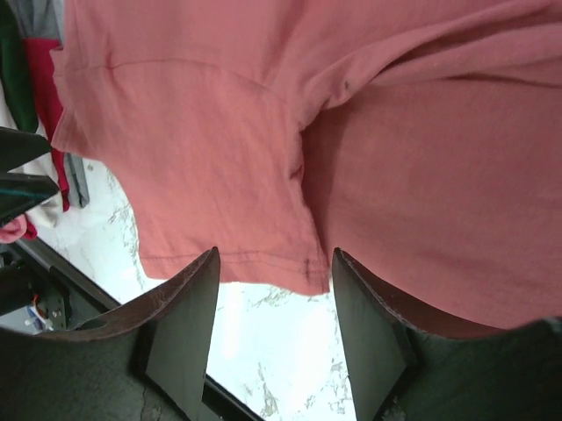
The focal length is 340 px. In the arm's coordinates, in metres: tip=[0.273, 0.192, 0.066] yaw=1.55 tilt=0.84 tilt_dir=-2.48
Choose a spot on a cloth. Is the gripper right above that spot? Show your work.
Cloth: pixel (36, 17)
Where the gripper would land: (330, 228)
Offset right in the picture ≈ -0.273 m
Offset up in the picture ≈ 0.146 m
Picture right, in the arm's axes = (cos(yaw), sin(yaw)) = (cos(1.55), sin(1.55)) = (0.021, 1.000)
Picture up, in the arm's axes = (-sin(yaw), cos(yaw)) = (-1.000, 0.021)
Move = offset right × picture right + offset up × picture up = -0.273 × (0.021, 1.000) + 0.146 × (-1.000, 0.021) = (-0.152, -0.270) m
Goal = tip + move = (0.273, 0.192) + (-0.152, -0.270) = (0.121, -0.078) m
Distance to move = √((-0.152)² + (-0.270)²) = 0.310 m
Lined up (within 0.02 m)? 0.310 ≥ 0.02, so no
